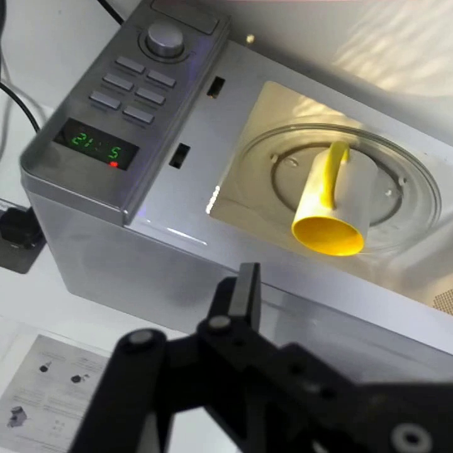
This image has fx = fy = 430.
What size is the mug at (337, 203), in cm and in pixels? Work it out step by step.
Physical size ≈ 12.2 cm
Edges: (321, 253), (355, 151)
Apparent size = √((355 − 321)² + (253 − 151)²) = 108 px
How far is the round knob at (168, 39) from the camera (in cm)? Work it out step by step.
Physical size ≈ 3.1 cm
Edges: (145, 39), (183, 39)
Apparent size = 183 − 145 = 38 px
Depth = focal length × physical size / apparent size = 430 × 3.1 / 38 = 35.1 cm
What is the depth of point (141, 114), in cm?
34.0
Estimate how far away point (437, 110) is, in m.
0.469
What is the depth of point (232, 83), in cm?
42.2
